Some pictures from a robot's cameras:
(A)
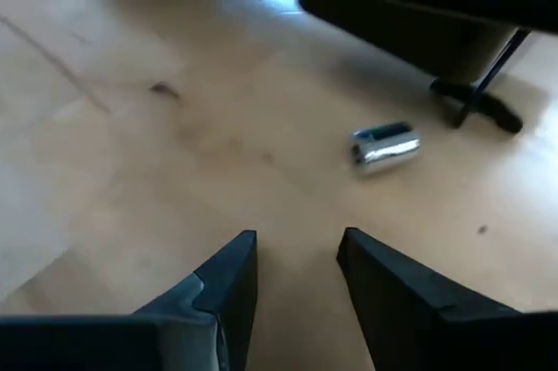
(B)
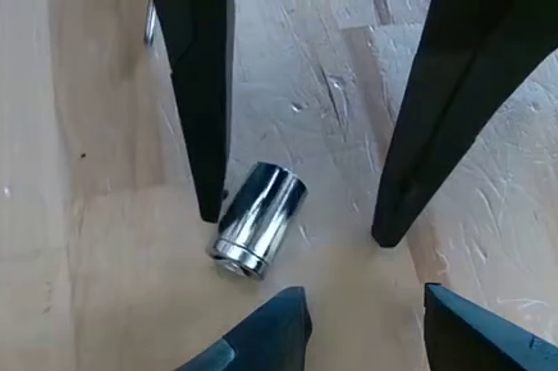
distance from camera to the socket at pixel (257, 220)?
That's 0.103 metres.
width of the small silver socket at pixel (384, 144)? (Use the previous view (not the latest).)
Approximately 0.016 metres.
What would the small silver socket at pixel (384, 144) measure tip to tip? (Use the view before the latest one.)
Estimated 0.026 metres.
